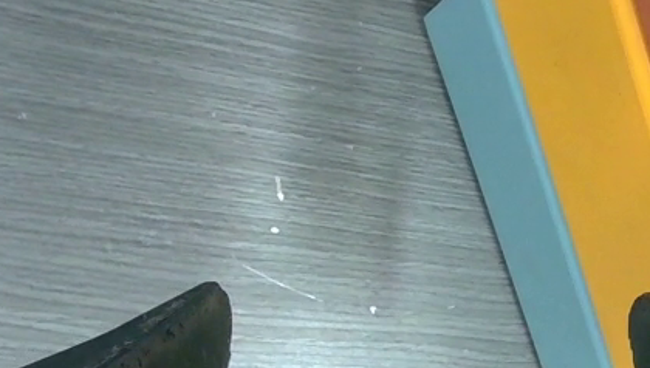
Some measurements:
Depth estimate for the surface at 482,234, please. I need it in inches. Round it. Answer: Around 12 inches.
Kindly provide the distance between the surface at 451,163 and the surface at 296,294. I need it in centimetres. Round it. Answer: Close to 9 centimetres.
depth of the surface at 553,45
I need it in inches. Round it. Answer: I'd say 8 inches.
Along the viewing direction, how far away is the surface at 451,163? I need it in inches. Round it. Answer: Its depth is about 12 inches.
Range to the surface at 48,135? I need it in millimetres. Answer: It's about 281 millimetres away.
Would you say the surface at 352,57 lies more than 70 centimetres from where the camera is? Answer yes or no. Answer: No
